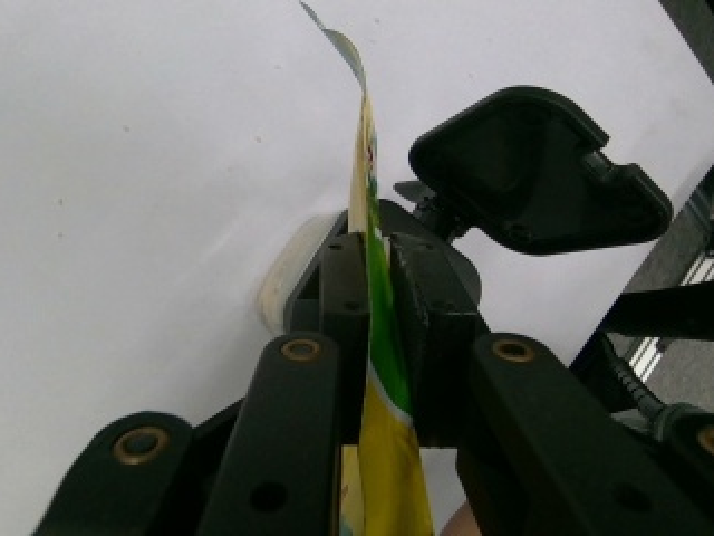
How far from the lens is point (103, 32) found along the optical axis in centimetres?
23.1

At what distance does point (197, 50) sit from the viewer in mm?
249

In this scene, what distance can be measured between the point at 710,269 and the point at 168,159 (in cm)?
158.7

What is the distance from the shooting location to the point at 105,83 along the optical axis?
0.233 m

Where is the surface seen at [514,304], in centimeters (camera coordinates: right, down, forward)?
(10.4, 2.5, 33.1)

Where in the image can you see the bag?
(375, 336)

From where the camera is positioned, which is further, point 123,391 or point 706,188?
point 706,188

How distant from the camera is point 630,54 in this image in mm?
360

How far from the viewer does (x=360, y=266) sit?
100mm

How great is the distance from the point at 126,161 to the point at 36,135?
4.1 centimetres

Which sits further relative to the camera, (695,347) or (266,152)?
(695,347)

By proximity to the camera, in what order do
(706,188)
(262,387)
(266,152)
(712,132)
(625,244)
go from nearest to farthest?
(262,387) < (625,244) < (266,152) < (712,132) < (706,188)

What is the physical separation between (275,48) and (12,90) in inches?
5.20

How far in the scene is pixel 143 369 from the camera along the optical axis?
0.799ft

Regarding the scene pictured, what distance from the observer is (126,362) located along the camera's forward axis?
0.787 ft

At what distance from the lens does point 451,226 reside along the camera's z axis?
213 mm

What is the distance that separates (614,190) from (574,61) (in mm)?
234

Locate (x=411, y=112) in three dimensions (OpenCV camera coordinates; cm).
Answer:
(3.3, -9.4, 29.7)
